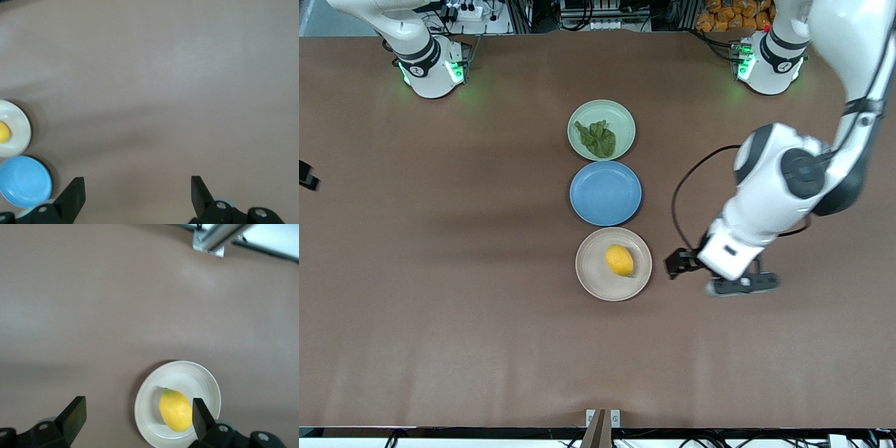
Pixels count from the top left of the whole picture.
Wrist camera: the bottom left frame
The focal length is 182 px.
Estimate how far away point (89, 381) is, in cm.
36.4
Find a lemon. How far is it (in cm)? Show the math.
Pixel: (175, 410)
Edge pixels: (161, 416), (189, 403)
Size in the image = √((189 - 161)² + (416 - 403)²) = 31 px
Actual size ≈ 6.1 cm
Distance = focal length × actual size / size in the image = 182 × 6.1 / 31 = 35.8 cm
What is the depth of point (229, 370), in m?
0.442
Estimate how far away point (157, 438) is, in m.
0.378
